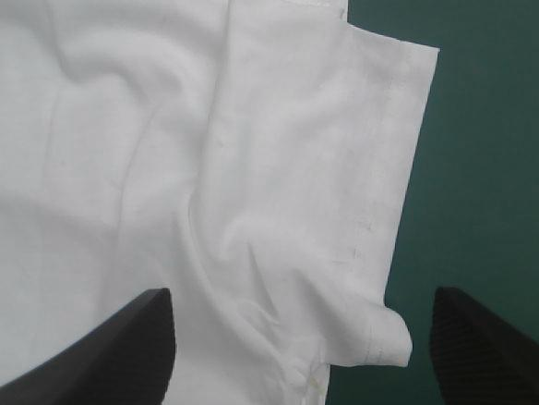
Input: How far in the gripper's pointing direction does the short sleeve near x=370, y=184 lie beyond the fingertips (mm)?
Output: 136 mm
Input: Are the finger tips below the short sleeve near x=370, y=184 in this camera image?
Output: yes
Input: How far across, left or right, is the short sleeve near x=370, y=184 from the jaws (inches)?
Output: 1.6 in to the right
